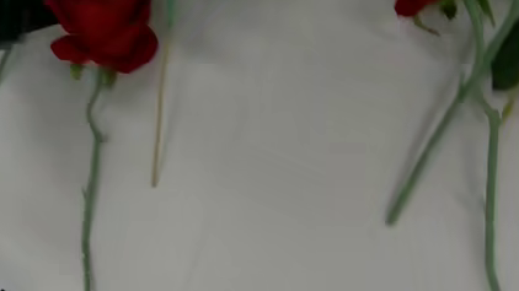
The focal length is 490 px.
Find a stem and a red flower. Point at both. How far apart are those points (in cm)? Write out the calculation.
Stem: pixel (95, 162), depth ~ 44.6 cm
Red flower: pixel (111, 21), depth ~ 37.3 cm
Offset across the image ~ 11.6 cm
Depth offset = 44.6 - 37.3 = 7.3 cm
Distance = sqrt(offset across the image**2 + depth offset**2) = sqrt(11.6**2 + 7.3**2) = 13.7 cm
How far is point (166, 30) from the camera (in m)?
0.405
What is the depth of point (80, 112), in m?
0.449
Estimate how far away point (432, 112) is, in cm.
33.2
